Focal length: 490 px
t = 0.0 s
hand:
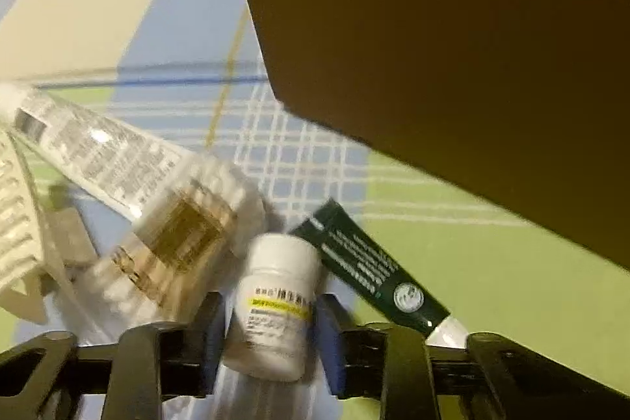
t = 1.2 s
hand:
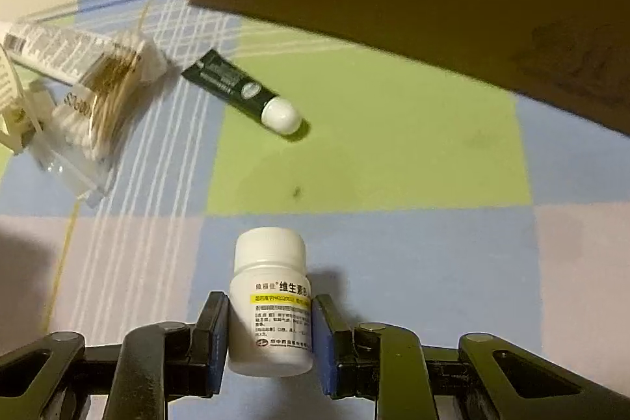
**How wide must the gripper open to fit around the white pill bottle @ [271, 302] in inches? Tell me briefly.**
That'd be about 0.9 inches.

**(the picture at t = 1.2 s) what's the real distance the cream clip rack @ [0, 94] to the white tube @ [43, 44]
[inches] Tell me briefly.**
Just about 3.0 inches.

